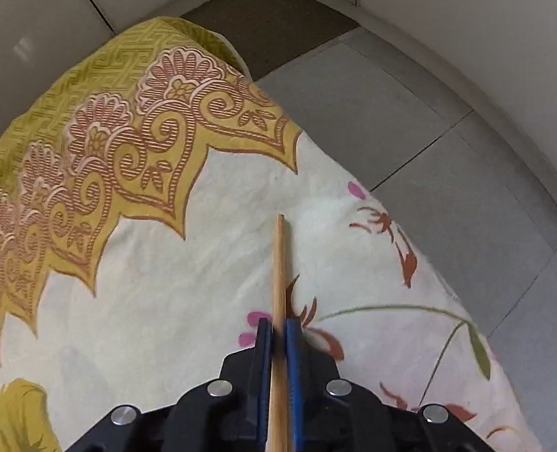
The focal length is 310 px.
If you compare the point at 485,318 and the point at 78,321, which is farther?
the point at 485,318

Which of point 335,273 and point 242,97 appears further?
point 242,97

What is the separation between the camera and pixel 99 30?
544 millimetres

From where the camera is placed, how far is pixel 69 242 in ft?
0.503

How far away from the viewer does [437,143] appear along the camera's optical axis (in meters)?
0.480

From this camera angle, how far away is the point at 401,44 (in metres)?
0.523

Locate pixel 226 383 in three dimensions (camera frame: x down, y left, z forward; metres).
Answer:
(0.043, 0.015, 0.077)

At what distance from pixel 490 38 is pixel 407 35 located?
200 mm

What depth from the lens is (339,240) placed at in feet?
0.440

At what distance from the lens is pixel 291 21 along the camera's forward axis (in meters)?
0.622

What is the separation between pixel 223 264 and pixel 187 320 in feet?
0.102

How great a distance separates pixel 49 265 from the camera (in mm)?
152

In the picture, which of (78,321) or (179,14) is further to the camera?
(179,14)

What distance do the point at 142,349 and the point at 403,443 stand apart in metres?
0.122

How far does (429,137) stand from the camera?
48.6cm

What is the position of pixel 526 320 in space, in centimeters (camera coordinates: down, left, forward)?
(14.4, -40.7, 36.8)

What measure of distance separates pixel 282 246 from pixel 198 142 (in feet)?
0.236

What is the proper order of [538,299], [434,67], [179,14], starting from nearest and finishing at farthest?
[538,299]
[434,67]
[179,14]

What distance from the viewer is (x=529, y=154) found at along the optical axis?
1.330 feet

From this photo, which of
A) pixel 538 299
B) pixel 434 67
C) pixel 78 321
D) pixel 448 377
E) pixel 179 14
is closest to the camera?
pixel 448 377

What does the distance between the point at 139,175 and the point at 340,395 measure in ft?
0.474

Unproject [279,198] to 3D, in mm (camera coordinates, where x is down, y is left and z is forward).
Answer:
(-12, 0, 142)

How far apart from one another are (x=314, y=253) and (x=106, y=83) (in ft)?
0.627
